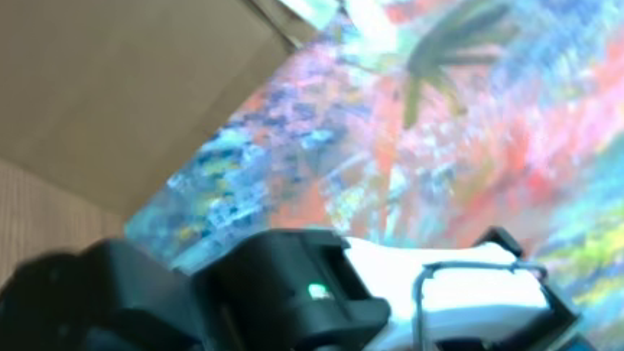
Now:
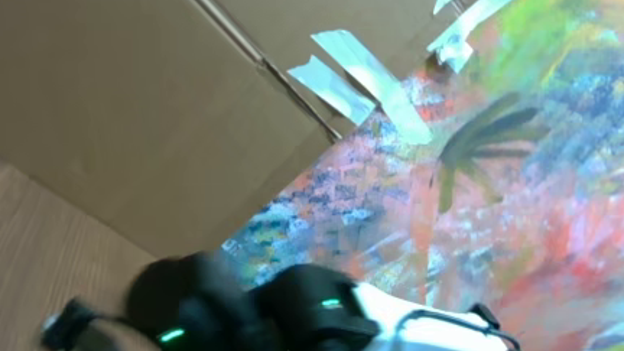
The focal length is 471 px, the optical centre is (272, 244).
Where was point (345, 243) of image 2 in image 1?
[305, 169]
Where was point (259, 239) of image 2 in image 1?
[209, 171]
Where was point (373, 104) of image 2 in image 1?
[336, 4]
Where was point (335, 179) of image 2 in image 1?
[293, 97]
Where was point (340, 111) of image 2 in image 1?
[298, 14]
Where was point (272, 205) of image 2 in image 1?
[222, 132]
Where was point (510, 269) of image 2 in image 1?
[470, 185]
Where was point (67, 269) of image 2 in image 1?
out of view
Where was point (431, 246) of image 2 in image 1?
[394, 166]
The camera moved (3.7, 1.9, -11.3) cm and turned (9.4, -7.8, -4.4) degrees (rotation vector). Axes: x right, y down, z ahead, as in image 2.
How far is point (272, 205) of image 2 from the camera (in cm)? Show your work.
Same point in image 1: (222, 132)
Lens distortion: small
Corrected for the turn = (222, 132) rotated by (-9.4, 7.8, 4.4) degrees = (292, 211)
Shift in x = 292 - 272 = 20 px
Pixels from centre = 292 - 272 = 20 px
Depth = (focal length * move right - pixels from centre * move ahead) / shift = (471 * 3.7 - 20 * (-11.3)) / 20 = (1742.7 - (-226)) / 20 = 1968.7 / 20 = 98.4 cm
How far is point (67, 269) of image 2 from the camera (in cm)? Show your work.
Same point in image 1: out of view, so can't triangulate
Estimated depth ~ 75.6 cm
